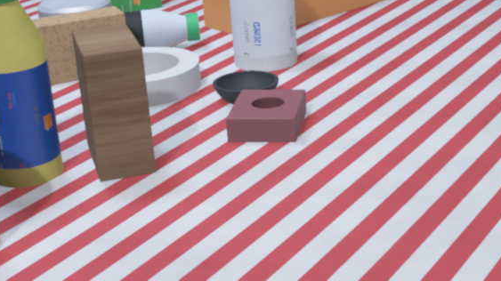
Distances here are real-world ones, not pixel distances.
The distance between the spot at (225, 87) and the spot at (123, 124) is 0.192 meters.
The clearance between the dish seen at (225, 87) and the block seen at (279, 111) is 0.006 meters.
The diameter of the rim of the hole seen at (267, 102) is 0.028 meters.
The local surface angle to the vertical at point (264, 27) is 0°.
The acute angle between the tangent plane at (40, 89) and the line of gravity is 0°.
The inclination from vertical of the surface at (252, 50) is 0°.
